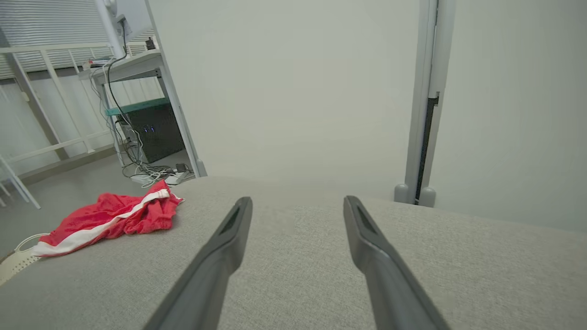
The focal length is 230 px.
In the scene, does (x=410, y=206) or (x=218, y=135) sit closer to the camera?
(x=410, y=206)

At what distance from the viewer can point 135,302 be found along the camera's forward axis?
9.94 inches

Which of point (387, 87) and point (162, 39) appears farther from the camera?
point (162, 39)

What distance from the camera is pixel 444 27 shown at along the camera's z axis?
47.5 cm

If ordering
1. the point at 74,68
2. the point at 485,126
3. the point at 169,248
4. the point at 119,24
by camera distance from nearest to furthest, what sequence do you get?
1. the point at 169,248
2. the point at 485,126
3. the point at 119,24
4. the point at 74,68

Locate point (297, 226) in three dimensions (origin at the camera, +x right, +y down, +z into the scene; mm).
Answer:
(6, 65, 338)

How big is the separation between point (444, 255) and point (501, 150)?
0.433 metres

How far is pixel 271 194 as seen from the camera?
1.504 feet

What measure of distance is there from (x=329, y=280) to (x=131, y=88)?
3146 mm

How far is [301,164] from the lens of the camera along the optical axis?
834mm

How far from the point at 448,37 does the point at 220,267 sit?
641 mm

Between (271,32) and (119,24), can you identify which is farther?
(119,24)

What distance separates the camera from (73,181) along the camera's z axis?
1.880 meters

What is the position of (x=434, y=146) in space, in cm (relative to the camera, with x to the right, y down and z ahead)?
(36.5, -9.5, 58.3)

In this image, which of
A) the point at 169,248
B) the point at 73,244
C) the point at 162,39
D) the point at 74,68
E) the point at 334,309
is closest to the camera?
the point at 334,309

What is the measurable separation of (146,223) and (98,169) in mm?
2287

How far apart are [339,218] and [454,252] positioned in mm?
148

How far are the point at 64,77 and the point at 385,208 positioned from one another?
303.4 centimetres

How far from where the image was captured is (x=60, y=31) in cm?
180.3

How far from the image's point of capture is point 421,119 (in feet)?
1.895

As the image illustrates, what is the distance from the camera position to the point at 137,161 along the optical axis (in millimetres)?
1812

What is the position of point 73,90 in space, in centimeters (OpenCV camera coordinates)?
(-213.3, -89.6, 210.2)

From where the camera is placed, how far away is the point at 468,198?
0.595 metres
